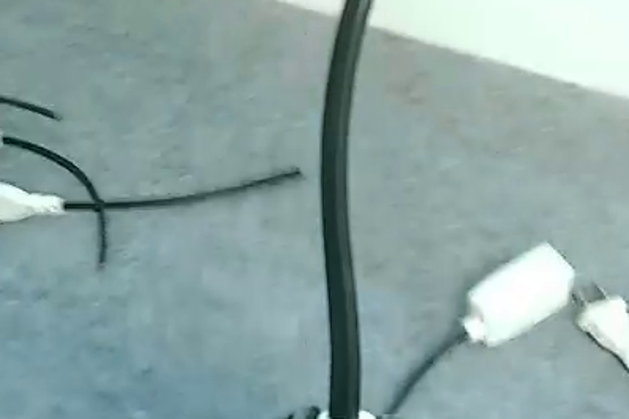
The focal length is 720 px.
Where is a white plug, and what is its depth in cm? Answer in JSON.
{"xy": [525, 291], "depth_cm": 34.7}
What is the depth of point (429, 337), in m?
0.352
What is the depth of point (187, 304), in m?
0.362
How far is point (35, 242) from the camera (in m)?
0.389
